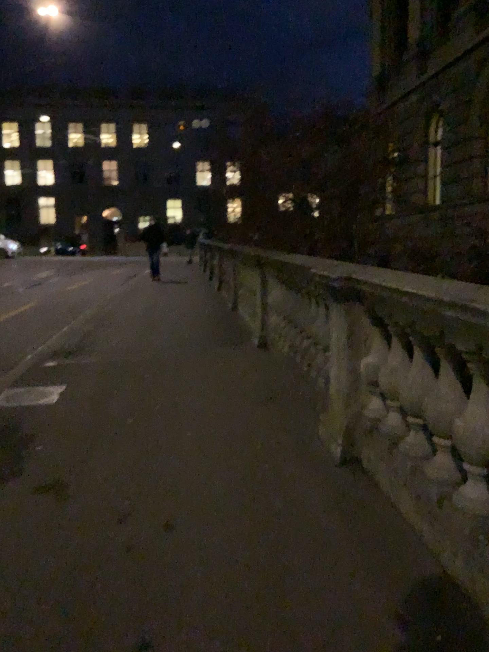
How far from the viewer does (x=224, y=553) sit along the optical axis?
2.23 m

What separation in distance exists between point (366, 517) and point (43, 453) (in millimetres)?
2021

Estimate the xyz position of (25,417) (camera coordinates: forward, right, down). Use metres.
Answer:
(4.07, -1.62, 0.74)

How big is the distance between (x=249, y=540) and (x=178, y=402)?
2043 millimetres

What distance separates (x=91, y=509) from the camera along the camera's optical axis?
104 inches

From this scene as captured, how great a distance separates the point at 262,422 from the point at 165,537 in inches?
57.8

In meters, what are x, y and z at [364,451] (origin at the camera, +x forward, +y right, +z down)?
(2.93, 0.65, 0.71)

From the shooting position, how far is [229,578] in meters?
2.07

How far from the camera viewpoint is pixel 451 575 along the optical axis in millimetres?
1940

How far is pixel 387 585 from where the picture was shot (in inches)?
77.4

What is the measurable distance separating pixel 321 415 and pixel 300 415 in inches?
14.2

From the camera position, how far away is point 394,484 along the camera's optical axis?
2490 mm

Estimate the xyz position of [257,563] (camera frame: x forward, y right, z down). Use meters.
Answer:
(2.15, 0.05, 0.96)

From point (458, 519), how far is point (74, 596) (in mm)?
1436

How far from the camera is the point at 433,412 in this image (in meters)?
2.25

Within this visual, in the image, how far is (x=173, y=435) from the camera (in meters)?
3.58

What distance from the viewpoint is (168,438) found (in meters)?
3.54
